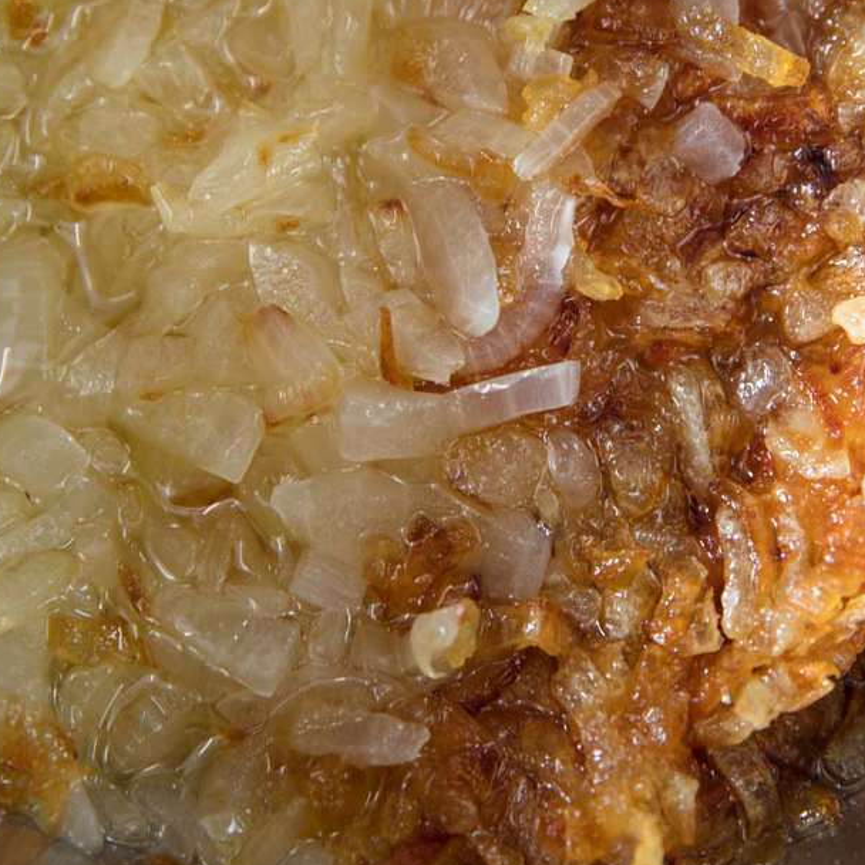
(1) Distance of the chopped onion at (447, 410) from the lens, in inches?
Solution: 6.5
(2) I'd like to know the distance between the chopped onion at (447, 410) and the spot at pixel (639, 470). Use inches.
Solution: 0.6
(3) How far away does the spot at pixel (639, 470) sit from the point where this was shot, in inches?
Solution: 6.5
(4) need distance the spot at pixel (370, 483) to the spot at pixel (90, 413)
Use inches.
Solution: 0.9
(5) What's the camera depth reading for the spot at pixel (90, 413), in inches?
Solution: 6.7
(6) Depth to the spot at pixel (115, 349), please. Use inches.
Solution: 6.7
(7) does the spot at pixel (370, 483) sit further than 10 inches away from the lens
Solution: nope
